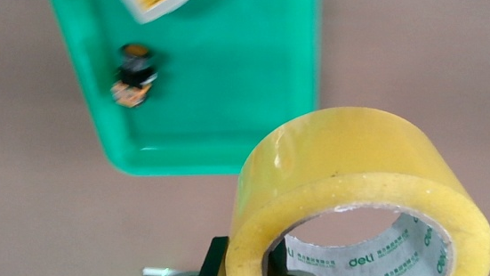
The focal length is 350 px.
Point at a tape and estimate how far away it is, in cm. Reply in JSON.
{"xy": [340, 159], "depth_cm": 12.4}
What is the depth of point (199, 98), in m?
0.42
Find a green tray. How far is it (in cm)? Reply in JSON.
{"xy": [236, 54], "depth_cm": 39.0}
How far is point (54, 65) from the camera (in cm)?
40.6
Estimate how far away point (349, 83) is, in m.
0.41
